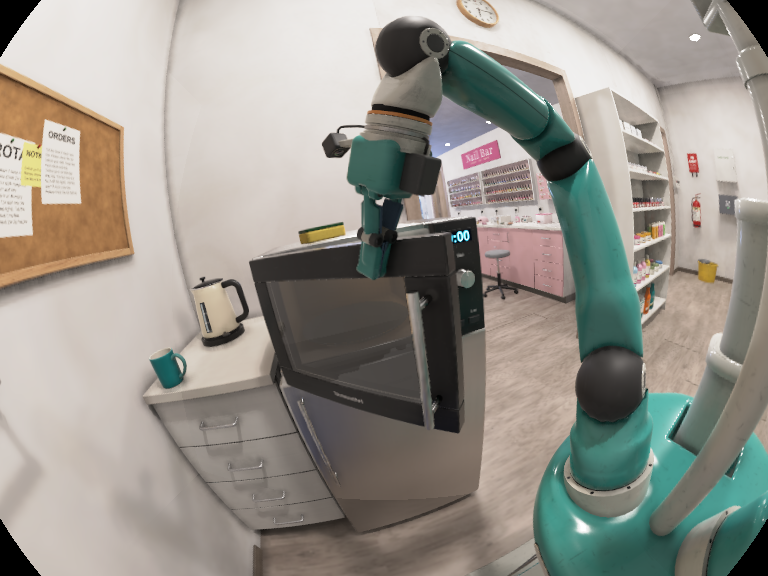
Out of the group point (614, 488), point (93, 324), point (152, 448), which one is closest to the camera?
point (614, 488)

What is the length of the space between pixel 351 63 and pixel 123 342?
1408mm

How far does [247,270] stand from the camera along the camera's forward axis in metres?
1.042

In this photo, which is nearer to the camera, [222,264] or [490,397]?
[222,264]

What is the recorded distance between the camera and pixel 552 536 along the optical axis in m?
0.205

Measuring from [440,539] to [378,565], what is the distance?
265mm

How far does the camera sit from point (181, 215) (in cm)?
90.8

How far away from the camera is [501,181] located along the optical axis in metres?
3.714

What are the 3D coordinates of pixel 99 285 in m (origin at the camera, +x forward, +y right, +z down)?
(0.426, -0.749, -0.007)

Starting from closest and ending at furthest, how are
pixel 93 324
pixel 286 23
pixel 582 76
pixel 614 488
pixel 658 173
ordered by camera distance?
pixel 614 488 < pixel 93 324 < pixel 286 23 < pixel 582 76 < pixel 658 173

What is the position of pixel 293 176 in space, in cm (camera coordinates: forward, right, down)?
(101.4, -37.6, -46.3)

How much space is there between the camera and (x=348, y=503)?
2.325 ft

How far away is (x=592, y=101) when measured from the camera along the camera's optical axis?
46.36 inches

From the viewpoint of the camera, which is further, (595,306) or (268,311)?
(268,311)

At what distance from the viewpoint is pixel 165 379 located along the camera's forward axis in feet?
1.752

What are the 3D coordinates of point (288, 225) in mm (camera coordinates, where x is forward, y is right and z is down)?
(1053, -396, -259)

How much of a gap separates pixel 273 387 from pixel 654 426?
0.873m

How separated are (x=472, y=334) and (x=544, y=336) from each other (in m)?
1.838

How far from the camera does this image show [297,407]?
58.8 centimetres

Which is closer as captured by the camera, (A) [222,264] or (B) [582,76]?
(A) [222,264]

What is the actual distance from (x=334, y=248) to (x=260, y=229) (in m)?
0.837

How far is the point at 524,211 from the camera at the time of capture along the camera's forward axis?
11.288 feet

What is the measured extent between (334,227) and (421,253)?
1.157ft
